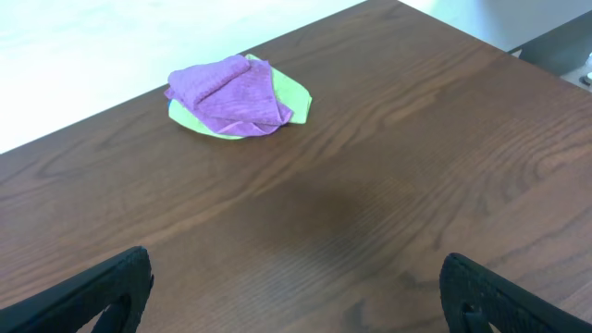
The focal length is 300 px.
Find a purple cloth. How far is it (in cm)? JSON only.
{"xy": [223, 89], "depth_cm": 45.6}
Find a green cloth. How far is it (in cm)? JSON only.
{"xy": [292, 95], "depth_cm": 48.4}
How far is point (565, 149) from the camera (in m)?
0.386
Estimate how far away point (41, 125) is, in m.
0.559
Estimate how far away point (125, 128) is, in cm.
53.9
